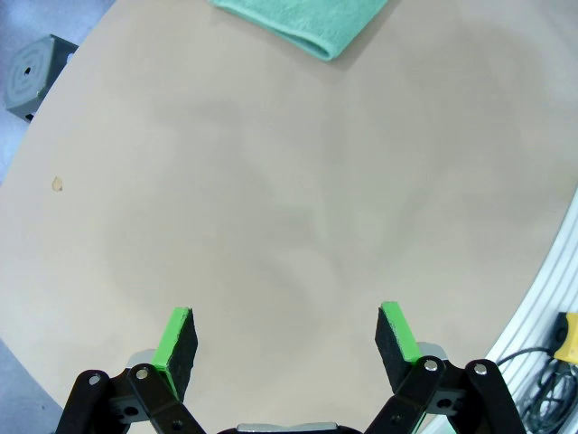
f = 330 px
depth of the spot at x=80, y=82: 0.309 m.
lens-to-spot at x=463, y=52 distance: 0.289 m.
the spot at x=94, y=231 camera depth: 0.308 m.
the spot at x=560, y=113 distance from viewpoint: 0.283 m.
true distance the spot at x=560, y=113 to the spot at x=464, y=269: 0.239 m.
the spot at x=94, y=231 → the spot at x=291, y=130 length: 0.231 m.
